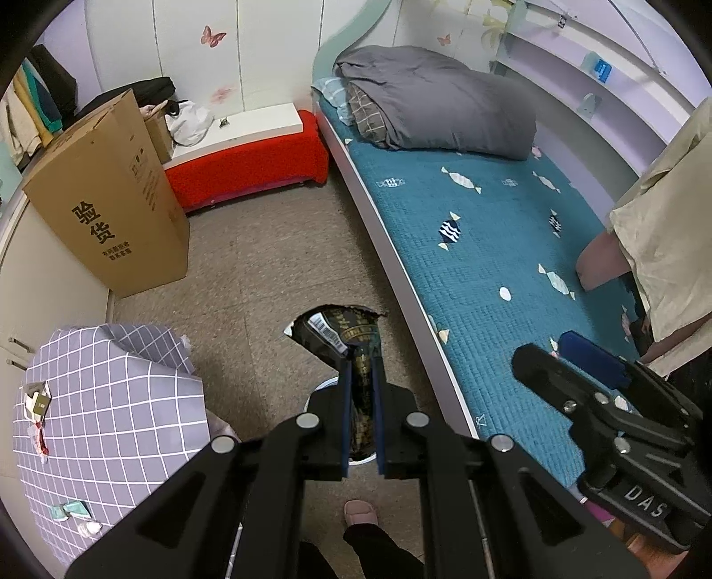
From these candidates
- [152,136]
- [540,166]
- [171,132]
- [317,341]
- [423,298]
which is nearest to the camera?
[317,341]

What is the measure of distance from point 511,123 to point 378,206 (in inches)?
29.60

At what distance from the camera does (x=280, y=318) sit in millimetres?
1047

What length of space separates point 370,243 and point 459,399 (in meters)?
0.85

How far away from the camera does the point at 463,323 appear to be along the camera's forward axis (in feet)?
2.07

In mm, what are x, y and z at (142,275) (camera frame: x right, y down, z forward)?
(-966, -101, 937)

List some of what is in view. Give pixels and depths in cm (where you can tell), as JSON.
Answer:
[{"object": "grey duvet", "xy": [436, 102], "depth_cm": 78.6}, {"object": "tall cardboard box", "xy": [111, 201]}, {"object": "grey grid-patterned cloth", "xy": [116, 414]}, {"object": "red bench", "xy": [249, 169], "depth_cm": 110.9}]

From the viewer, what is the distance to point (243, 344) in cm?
98.3

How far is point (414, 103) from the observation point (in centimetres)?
78.2

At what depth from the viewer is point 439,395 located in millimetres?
673

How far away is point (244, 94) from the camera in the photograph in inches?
40.56

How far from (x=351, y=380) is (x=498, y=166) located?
1.25 metres

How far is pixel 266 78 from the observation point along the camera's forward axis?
995mm

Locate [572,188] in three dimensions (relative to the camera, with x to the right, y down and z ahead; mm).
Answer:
(1140, -579, 1035)

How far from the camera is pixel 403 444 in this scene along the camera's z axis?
0.231ft

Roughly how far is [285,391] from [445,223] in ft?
2.56

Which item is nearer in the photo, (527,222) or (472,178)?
(527,222)

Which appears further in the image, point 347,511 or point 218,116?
point 218,116
